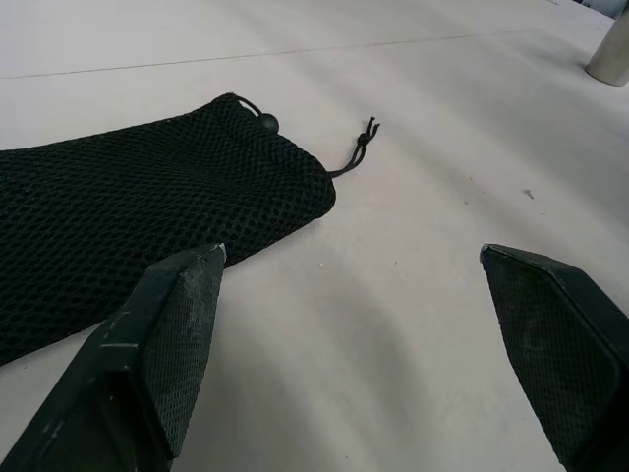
Which is farther away in this picture, point (595, 422) or the pouch at (138, 215)? The pouch at (138, 215).
Is point (295, 280) out past 400 millimetres from the camera? True or false? False.
how far away is point (25, 189) from the camera in this shot 135 millimetres.
Find the distance between point (243, 413) and the camera. 111 millimetres.
How far do you reckon point (25, 189) is from point (595, 422)? 171 millimetres.
Which lies at a shorter distance from the camera: point (401, 455) or point (17, 153)? Point (401, 455).
So how far is point (295, 280) from the pouch at (138, 215)? 60 millimetres.
